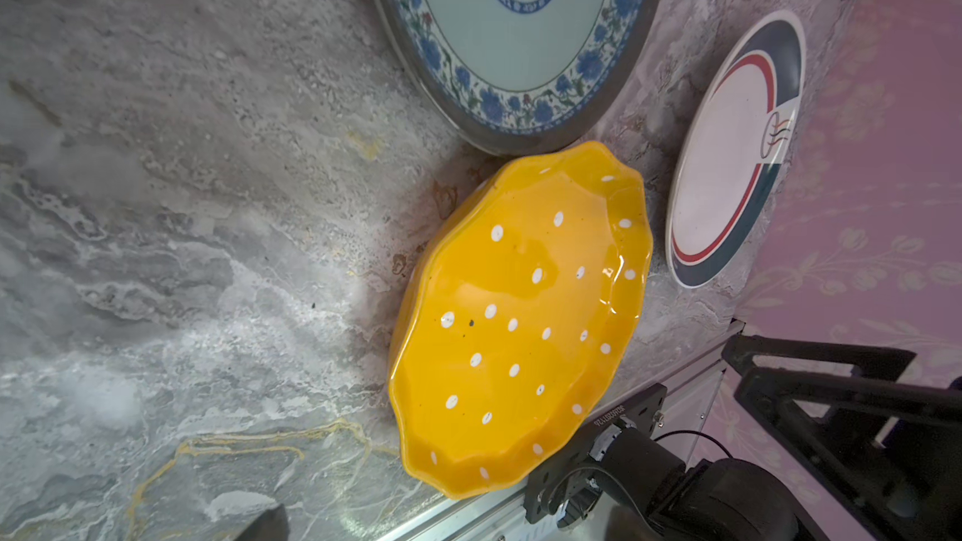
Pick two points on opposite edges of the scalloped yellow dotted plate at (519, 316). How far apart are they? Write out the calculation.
Actual size: about 18.4 cm
Opposite edges: (439, 488), (595, 142)
Apparent size = sqrt((595 - 439)^2 + (488 - 142)^2) = 380 px
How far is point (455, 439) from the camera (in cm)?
22.2
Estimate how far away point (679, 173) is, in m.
0.247
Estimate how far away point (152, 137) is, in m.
0.106
